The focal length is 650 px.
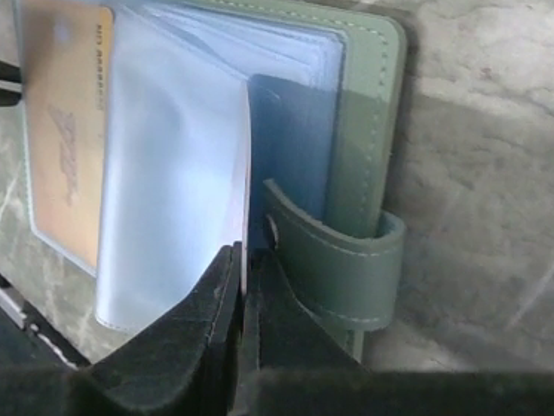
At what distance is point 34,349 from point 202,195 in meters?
0.18

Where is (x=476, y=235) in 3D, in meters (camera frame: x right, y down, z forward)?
(0.039, 0.005, 0.128)

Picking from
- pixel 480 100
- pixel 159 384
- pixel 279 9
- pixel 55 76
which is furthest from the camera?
pixel 55 76

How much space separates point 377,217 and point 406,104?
0.03 metres

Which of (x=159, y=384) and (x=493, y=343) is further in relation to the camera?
(x=493, y=343)

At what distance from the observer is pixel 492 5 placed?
0.11m

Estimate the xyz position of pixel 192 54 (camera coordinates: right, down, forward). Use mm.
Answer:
(-21, -38, 158)

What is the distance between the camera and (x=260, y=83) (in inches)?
5.79

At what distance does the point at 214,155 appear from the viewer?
164 mm

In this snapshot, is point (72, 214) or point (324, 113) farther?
point (72, 214)

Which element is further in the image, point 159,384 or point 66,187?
point 66,187

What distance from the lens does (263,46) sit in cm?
14.3

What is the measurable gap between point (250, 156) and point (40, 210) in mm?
116

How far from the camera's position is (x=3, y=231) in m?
0.30

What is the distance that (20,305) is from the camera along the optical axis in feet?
1.03

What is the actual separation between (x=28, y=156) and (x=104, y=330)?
0.07 meters

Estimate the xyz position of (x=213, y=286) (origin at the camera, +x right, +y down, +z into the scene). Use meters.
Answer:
(-0.011, 0.014, 0.115)

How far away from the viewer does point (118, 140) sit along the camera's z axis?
183 millimetres

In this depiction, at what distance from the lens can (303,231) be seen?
14.2 centimetres

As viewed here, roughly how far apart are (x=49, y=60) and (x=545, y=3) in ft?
0.50

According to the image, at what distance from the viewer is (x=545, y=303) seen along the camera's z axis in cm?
12.2

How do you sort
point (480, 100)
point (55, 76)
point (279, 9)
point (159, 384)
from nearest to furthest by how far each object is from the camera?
1. point (159, 384)
2. point (480, 100)
3. point (279, 9)
4. point (55, 76)

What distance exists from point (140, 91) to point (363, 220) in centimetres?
7.4
